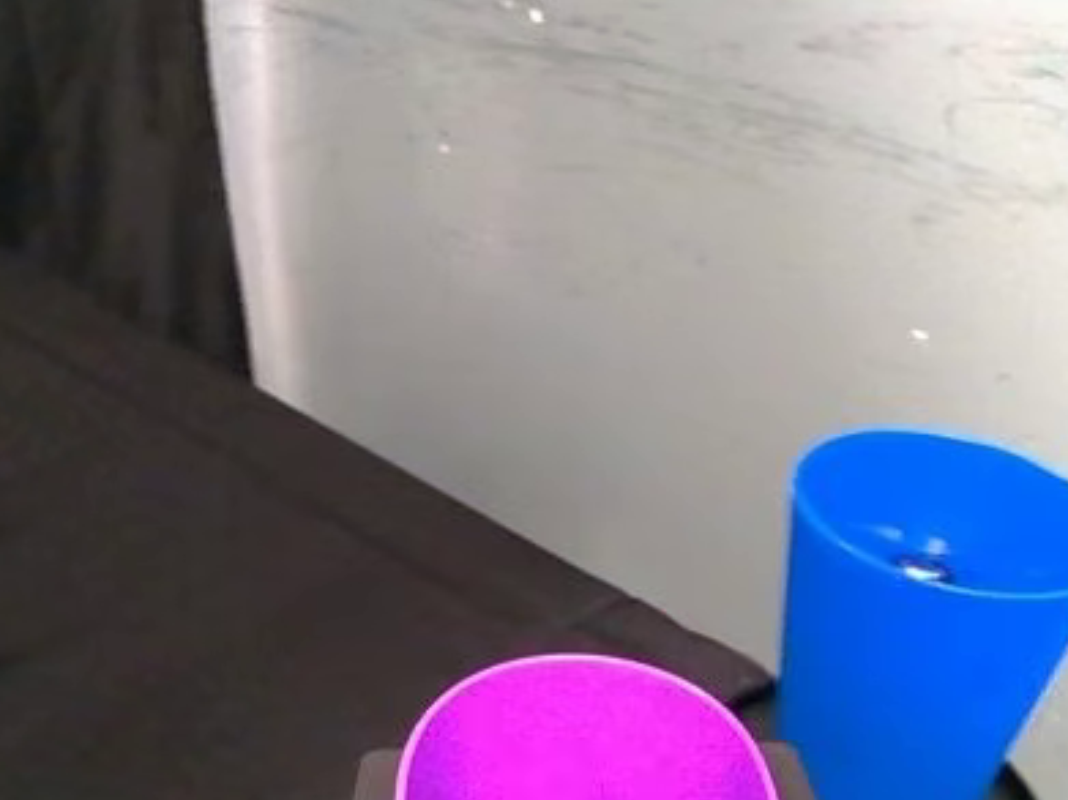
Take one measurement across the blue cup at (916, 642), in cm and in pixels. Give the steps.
Physical size: about 5.3 cm
Edges: (787, 570), (1034, 709)
Apparent size = sqrt((1034 - 787)^2 + (709 - 570)^2) = 283 px
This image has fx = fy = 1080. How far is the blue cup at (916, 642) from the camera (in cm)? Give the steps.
Distance = focal length * physical size / apparent size = 1080 * 5.3 / 283 = 20.2 cm
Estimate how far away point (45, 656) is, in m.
0.415
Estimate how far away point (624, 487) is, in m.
0.870
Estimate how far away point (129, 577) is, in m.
0.464
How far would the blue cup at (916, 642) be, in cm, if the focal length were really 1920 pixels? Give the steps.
Distance = focal length * physical size / apparent size = 1920 * 5.3 / 283 = 36.0 cm
